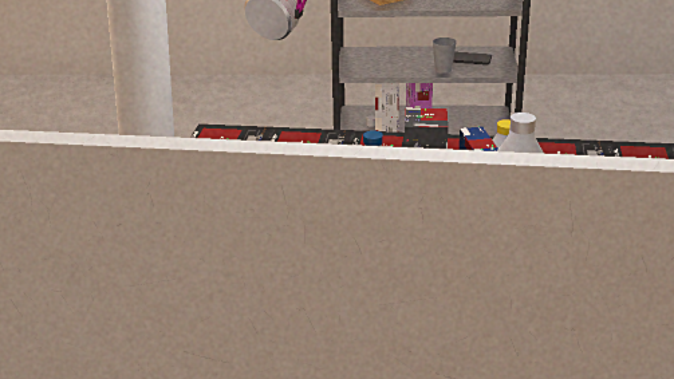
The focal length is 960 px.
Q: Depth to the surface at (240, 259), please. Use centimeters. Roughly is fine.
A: 76
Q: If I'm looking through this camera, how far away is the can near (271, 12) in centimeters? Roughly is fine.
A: 148
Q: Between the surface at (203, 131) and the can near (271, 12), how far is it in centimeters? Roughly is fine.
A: 48
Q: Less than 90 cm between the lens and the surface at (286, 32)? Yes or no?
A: No.
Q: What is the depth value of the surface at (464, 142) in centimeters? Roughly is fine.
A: 148
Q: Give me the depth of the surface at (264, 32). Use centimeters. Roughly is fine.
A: 152
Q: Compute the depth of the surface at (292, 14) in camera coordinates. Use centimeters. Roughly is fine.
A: 148
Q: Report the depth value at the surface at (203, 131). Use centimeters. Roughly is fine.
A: 190
